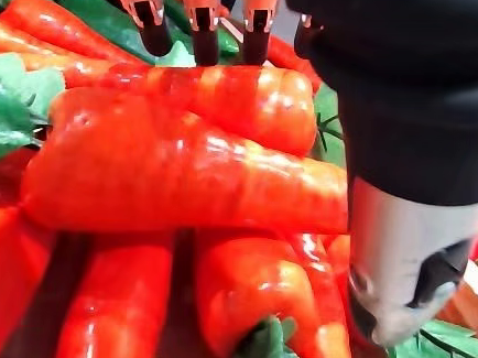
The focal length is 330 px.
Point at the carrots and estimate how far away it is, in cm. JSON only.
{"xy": [178, 165], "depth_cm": 11.0}
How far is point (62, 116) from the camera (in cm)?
10.6
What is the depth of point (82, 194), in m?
0.104
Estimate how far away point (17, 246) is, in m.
0.101
